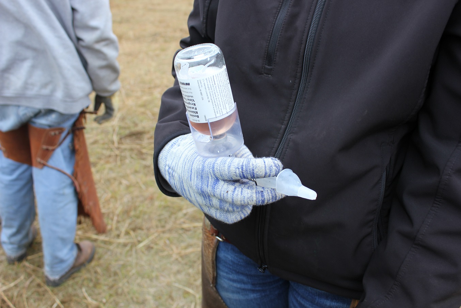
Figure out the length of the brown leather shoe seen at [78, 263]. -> 0.28 m
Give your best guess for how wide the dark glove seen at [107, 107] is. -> 0.12 m
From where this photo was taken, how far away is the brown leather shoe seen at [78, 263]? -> 2.42 m
